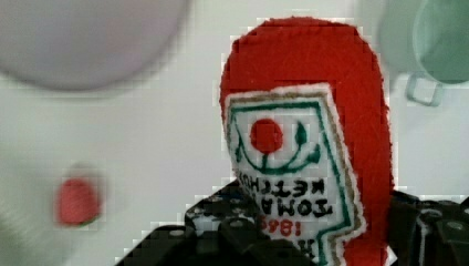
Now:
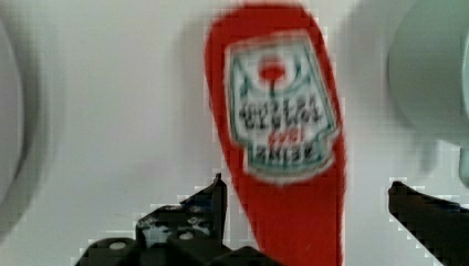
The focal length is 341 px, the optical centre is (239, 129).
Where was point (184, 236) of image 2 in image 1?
on the gripper
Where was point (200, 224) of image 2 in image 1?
on the gripper
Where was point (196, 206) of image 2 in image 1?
on the gripper
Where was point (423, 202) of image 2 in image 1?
on the gripper
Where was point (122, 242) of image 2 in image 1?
on the gripper
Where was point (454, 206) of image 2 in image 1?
on the gripper
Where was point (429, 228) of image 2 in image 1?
on the gripper
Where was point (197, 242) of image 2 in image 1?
on the gripper
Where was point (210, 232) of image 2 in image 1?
on the gripper
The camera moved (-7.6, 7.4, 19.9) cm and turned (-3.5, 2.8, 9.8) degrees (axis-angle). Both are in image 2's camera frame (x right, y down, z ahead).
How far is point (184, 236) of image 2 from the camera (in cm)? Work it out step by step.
Match in image 1: it moves with the camera, so can't triangulate
Estimated depth ≈ 10.1 cm
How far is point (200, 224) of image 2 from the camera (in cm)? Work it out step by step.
Match in image 1: it moves with the camera, so can't triangulate
Estimated depth ≈ 11.1 cm
